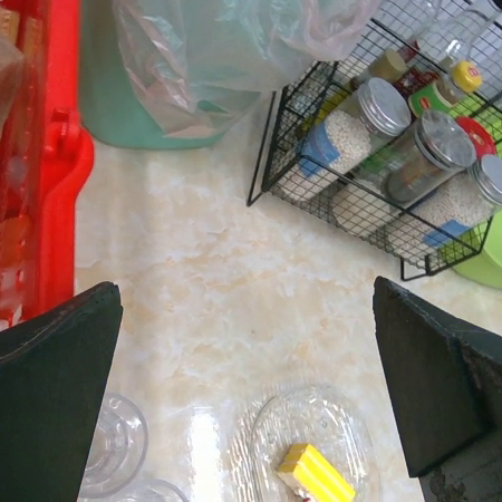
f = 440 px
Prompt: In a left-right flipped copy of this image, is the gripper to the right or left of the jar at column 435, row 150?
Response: right

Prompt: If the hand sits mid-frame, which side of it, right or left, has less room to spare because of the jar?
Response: right

